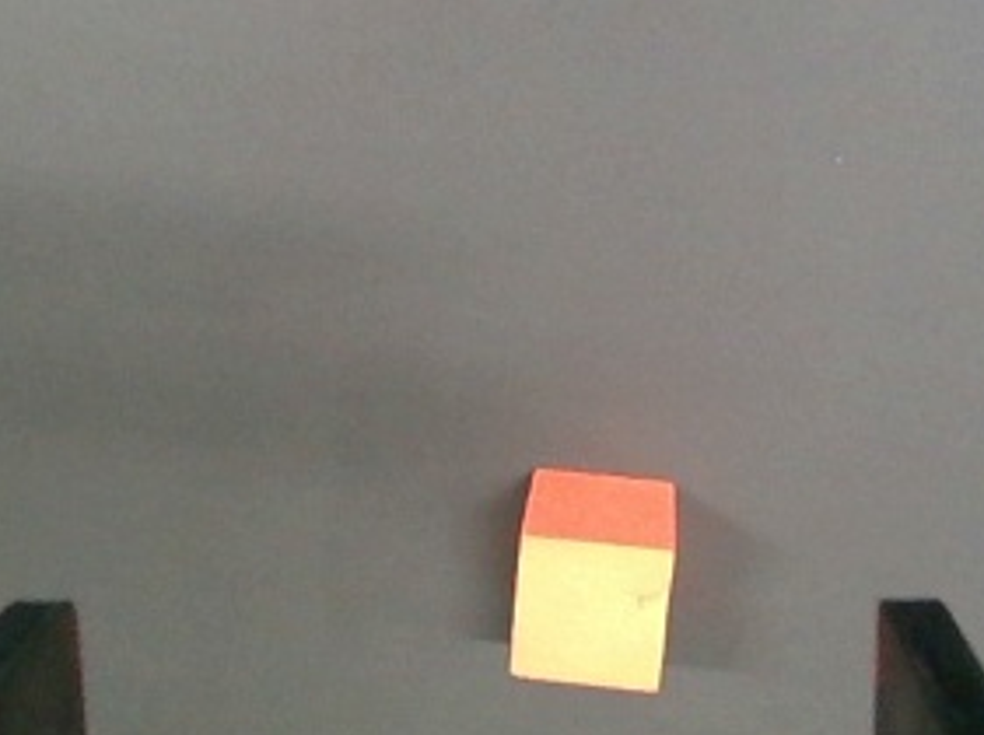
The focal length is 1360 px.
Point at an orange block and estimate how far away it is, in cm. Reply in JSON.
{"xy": [600, 579], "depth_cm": 53.0}
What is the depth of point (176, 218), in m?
0.568
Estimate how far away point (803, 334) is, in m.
0.557
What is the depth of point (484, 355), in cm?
57.0
